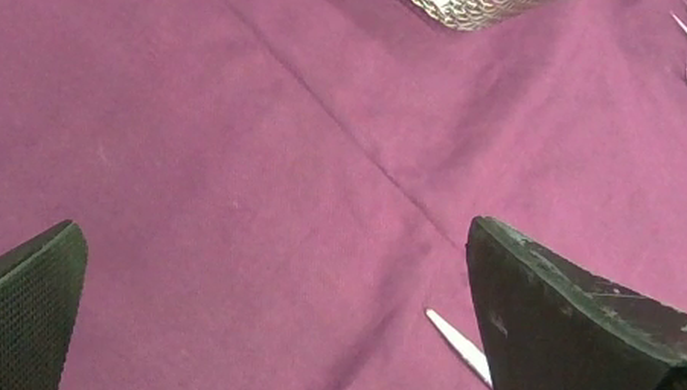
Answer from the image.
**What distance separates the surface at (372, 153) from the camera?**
Around 30.5 cm.

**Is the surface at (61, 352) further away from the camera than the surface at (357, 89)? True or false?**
False.

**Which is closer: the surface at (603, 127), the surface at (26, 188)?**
The surface at (26, 188).

